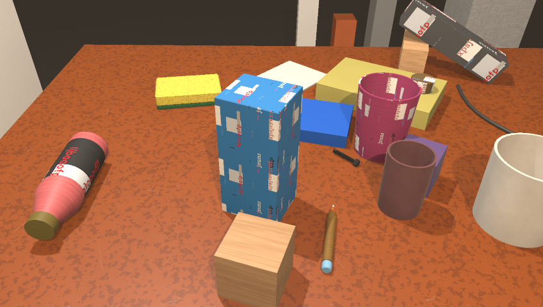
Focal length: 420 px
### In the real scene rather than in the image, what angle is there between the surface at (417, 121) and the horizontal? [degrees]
90

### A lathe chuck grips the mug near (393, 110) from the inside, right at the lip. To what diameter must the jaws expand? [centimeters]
8

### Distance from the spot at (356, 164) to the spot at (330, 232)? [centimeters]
14

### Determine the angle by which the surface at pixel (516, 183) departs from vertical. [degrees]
2

